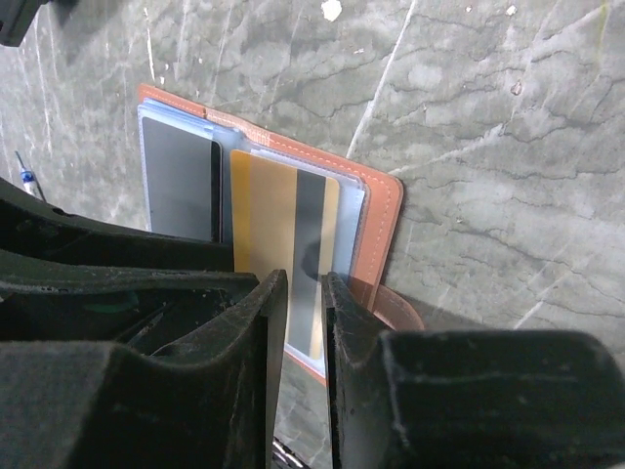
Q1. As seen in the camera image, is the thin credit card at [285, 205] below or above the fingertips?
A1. Above

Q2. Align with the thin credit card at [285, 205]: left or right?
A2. Left

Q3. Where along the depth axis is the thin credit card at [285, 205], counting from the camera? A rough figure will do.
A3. 16 cm

